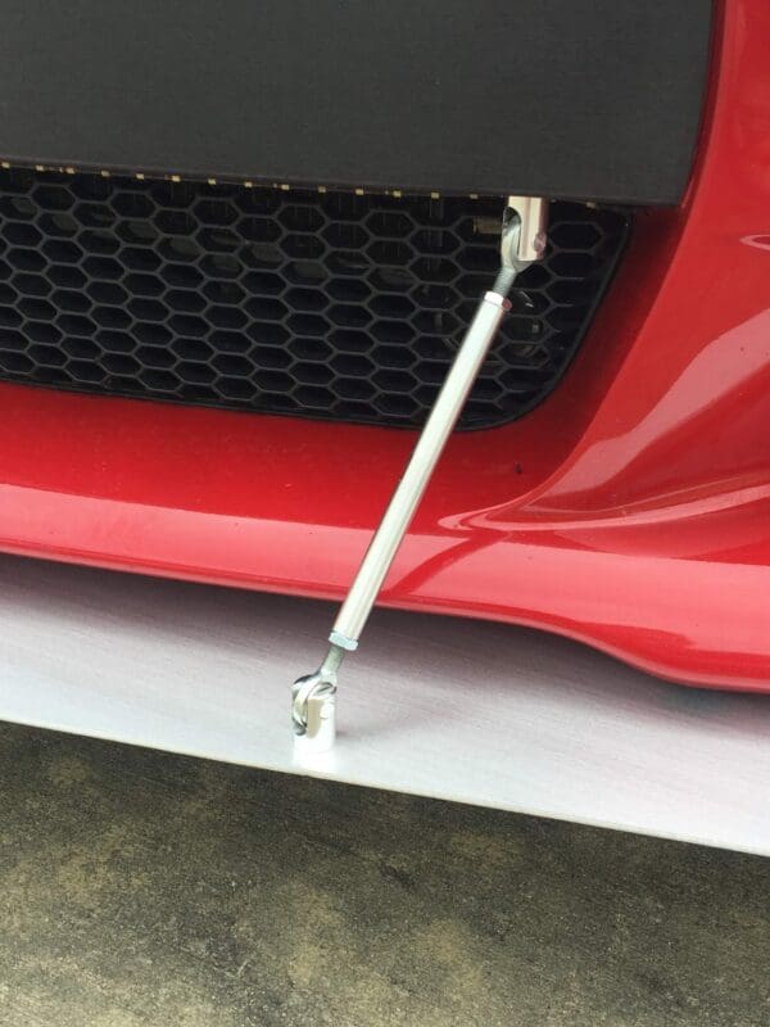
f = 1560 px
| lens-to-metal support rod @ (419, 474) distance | 65.9 centimetres |
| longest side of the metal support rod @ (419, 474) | 25.0 centimetres |
